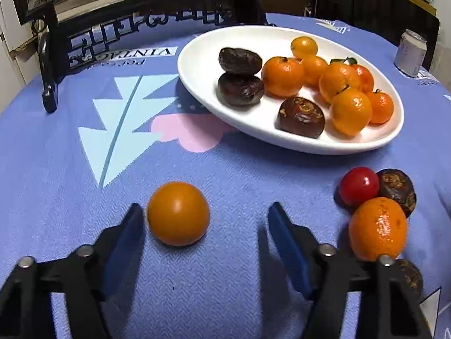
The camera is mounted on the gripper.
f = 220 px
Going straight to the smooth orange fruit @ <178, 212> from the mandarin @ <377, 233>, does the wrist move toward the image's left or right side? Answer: left
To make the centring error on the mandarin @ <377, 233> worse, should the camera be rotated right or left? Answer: left
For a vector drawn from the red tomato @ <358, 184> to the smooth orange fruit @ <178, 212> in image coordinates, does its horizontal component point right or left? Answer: left
